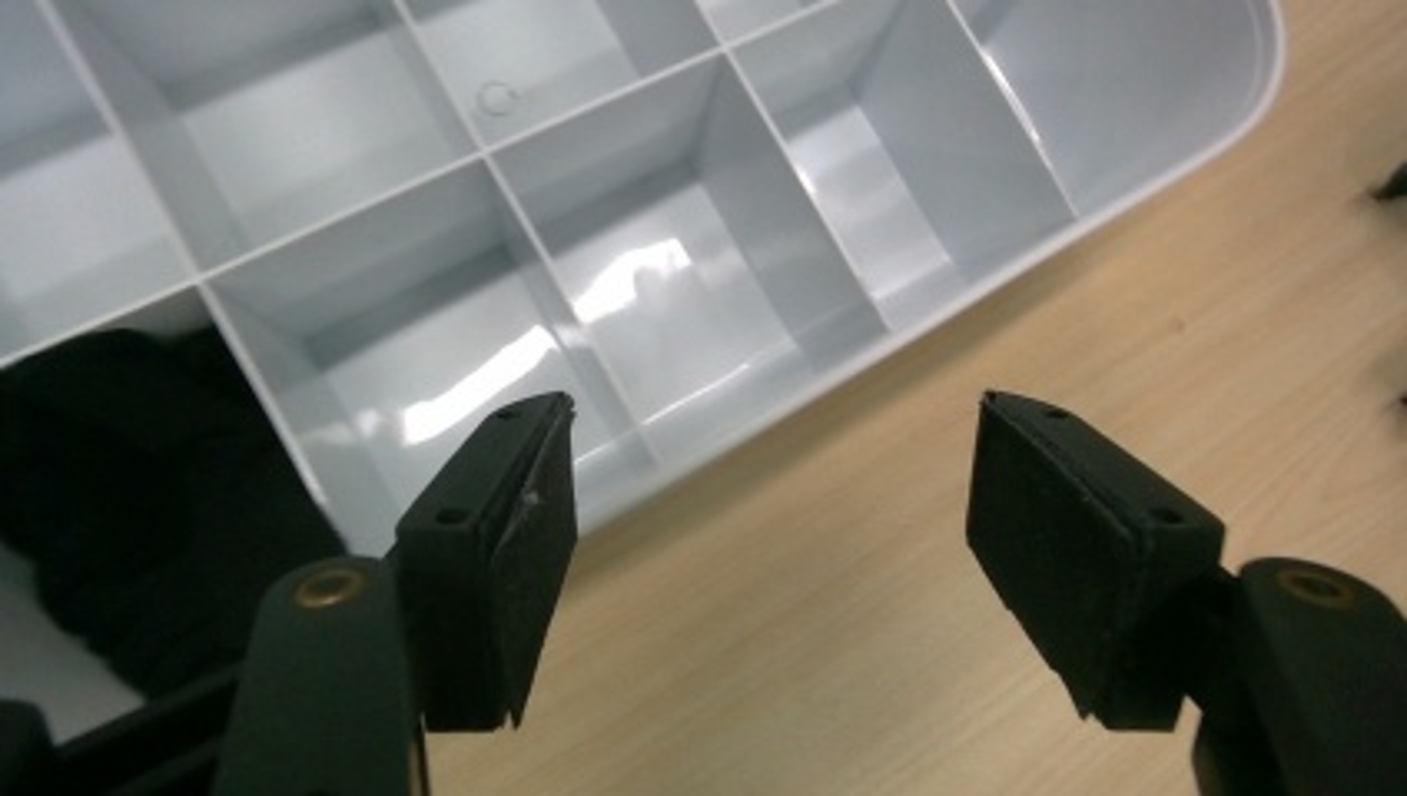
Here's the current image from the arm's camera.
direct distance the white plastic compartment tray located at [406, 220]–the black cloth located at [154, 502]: 3.2 in
